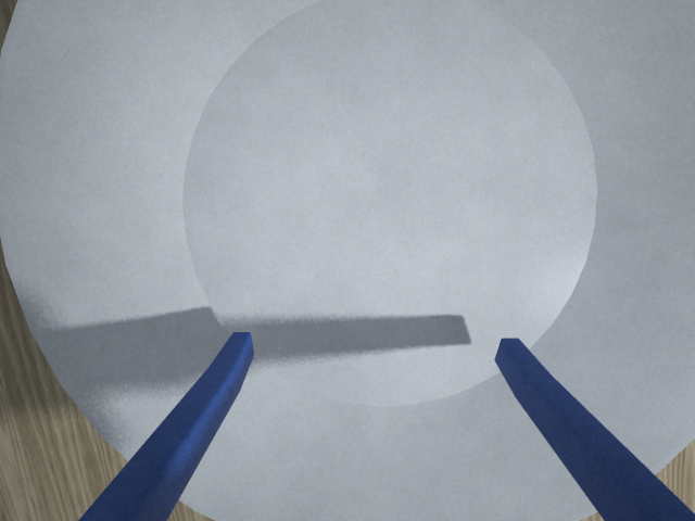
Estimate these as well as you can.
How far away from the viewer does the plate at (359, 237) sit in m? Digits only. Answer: 0.112
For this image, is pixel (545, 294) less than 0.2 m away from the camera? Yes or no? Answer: yes
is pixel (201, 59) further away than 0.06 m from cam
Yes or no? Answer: yes
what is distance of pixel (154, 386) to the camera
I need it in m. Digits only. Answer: 0.113
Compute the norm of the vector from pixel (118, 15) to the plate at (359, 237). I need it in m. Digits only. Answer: 0.104
